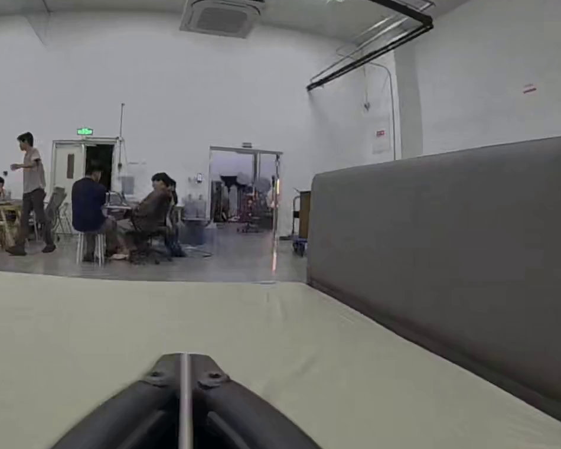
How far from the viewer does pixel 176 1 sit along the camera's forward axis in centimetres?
597.8

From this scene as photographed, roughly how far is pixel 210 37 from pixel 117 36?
2.142 meters

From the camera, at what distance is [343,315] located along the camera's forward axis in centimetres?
111.6

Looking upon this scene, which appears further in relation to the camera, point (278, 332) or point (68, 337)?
point (278, 332)

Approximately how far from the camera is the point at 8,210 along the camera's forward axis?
12.099 feet

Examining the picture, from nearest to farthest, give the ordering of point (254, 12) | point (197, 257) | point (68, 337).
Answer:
point (68, 337) → point (254, 12) → point (197, 257)

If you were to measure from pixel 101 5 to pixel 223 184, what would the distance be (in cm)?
505.0

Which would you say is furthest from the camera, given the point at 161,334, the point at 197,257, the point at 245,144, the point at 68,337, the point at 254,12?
the point at 245,144

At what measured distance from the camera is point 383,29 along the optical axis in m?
7.062

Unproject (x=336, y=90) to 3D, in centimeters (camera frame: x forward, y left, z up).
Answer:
(815.0, -155.0, 334.0)

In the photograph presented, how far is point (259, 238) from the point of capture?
762.2 cm

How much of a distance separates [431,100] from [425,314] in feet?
25.589

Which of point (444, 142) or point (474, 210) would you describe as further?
point (444, 142)

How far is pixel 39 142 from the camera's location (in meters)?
5.581

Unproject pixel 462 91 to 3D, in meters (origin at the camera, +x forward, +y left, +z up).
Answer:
(6.377, -4.097, 2.699)

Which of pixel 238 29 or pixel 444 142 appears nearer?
pixel 238 29

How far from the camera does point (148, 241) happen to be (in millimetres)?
4475

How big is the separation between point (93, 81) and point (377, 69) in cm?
683.4

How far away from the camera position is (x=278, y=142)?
7.682 m

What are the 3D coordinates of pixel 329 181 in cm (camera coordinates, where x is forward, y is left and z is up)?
(141.7, -21.2, 17.9)

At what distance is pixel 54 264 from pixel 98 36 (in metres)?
5.464

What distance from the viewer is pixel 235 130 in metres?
7.270

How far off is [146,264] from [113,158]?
3334 millimetres
